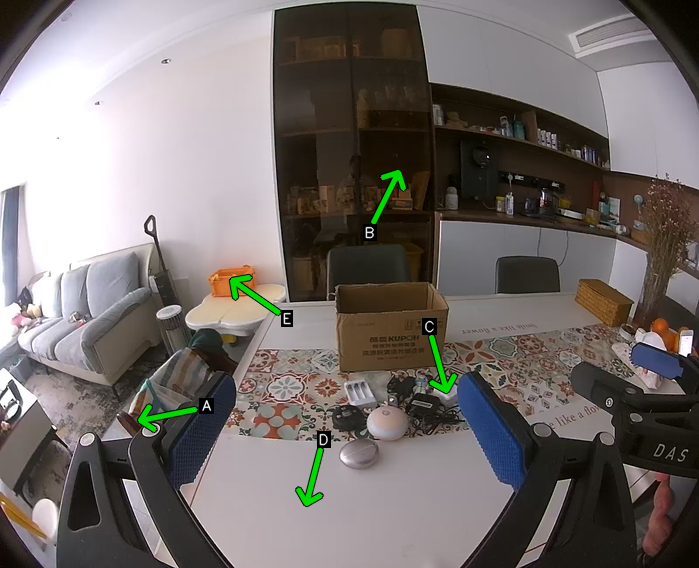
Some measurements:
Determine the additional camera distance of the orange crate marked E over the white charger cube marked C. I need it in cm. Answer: 116.0
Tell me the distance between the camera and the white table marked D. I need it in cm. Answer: 30.0
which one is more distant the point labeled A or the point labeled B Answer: point labeled B
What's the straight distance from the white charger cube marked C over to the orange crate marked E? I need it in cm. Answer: 151.4
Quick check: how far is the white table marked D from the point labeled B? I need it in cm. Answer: 152.1
